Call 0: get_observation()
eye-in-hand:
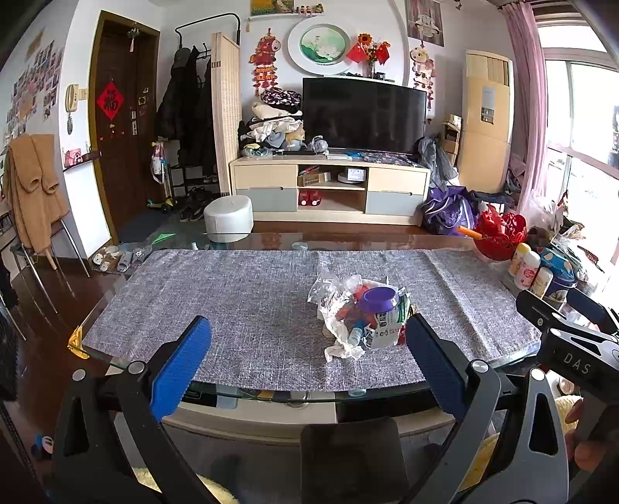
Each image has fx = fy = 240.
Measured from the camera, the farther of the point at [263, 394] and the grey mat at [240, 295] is the grey mat at [240, 295].
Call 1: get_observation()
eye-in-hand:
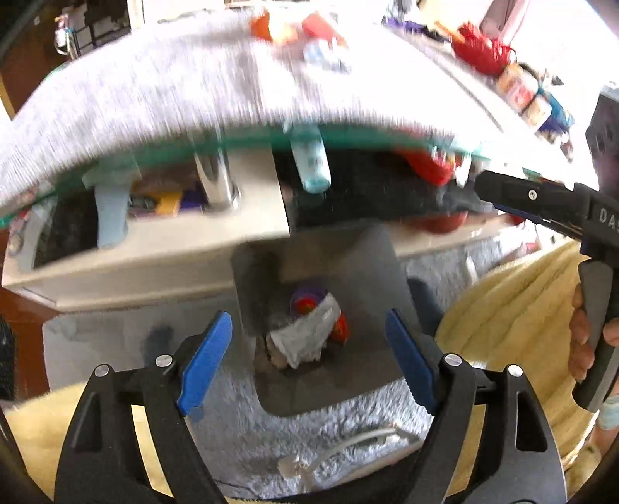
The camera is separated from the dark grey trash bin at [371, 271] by 1 foot.
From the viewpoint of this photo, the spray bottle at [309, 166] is 1 foot away.
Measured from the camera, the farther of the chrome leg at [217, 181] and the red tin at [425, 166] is the red tin.
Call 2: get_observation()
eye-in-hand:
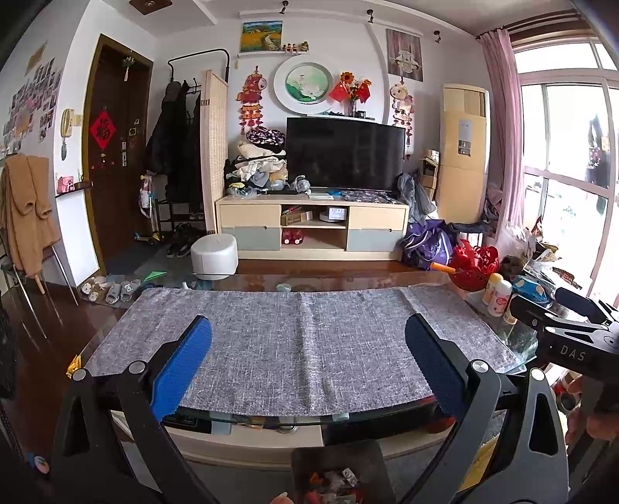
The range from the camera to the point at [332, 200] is 6 feet.
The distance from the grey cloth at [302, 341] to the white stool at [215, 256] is 3 feet.
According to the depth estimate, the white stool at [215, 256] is 4 feet from the camera.
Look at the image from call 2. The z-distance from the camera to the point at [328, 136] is 6 feet.
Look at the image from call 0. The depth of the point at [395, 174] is 5 feet.
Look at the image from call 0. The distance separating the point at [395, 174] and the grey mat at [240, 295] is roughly 5 feet.
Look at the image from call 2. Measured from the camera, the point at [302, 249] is 6 feet away.
